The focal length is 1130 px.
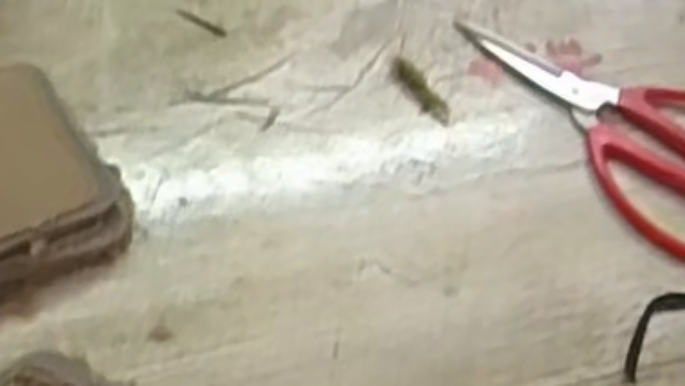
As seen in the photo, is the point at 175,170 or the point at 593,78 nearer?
the point at 175,170

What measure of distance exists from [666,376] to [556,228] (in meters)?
0.09

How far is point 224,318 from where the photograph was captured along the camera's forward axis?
53.4 centimetres

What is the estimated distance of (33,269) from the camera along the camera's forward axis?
1.686 feet

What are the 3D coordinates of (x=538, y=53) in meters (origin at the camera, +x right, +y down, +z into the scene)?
(0.110, -0.079, 0.643)

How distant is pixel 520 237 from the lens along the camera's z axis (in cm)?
58.0

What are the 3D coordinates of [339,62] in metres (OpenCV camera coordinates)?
(-0.002, -0.073, 0.628)

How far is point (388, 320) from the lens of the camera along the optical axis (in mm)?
546

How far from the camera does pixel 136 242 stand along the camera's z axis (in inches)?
21.70

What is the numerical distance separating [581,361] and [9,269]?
0.27 metres

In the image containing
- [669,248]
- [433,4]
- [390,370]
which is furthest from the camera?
[433,4]

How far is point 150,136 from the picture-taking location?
0.59 meters

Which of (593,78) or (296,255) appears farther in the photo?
(593,78)

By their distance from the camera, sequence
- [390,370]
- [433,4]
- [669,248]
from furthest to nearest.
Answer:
1. [433,4]
2. [669,248]
3. [390,370]

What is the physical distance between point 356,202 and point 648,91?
18.0 cm

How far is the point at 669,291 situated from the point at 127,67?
30.5 centimetres

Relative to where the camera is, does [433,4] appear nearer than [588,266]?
No

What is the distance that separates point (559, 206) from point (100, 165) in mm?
236

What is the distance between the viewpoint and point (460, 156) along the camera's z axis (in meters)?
0.60

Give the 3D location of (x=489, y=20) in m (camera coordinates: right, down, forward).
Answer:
(0.085, -0.099, 0.655)

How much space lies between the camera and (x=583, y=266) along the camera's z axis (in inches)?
22.61

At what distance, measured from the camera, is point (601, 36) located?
2.168 ft

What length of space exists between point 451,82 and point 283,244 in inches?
5.61
